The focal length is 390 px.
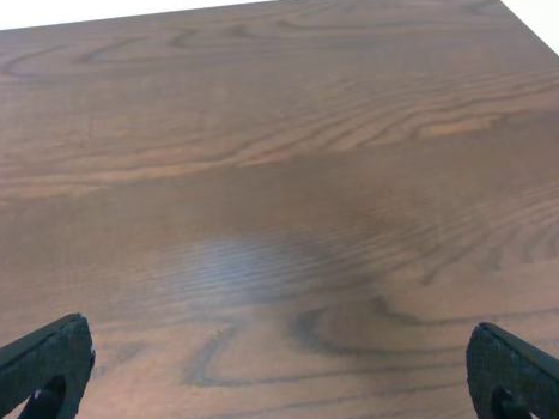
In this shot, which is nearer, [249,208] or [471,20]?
[249,208]

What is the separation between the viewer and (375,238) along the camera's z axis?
39.1 centimetres

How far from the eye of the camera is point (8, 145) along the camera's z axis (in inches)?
17.96

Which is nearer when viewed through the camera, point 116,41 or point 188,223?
point 188,223

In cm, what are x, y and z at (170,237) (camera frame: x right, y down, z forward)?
(-10.9, 2.8, 38.9)

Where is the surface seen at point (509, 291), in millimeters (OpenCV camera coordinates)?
(214, 76, 362)

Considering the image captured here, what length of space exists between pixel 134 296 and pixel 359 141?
0.300 metres

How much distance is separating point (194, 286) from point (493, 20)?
0.615 meters

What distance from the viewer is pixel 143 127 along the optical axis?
47.4 centimetres

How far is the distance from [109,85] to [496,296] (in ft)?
1.708

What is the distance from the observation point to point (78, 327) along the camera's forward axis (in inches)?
3.51

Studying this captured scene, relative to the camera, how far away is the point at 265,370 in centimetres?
32.0

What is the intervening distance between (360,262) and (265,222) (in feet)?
0.341

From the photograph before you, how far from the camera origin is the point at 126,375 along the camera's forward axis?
1.037 ft

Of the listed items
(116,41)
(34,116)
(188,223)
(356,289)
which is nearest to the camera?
(356,289)

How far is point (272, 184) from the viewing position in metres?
0.428

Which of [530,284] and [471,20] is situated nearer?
[530,284]

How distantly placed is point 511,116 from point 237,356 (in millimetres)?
442

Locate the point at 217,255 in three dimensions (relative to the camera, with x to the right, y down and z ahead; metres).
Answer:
(-0.060, 0.045, 0.378)

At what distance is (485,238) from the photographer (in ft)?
1.288

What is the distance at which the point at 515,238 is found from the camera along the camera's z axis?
15.47 inches

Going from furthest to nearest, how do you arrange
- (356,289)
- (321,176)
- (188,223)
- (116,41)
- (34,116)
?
(116,41), (34,116), (321,176), (188,223), (356,289)

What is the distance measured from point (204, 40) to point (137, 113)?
0.171 metres
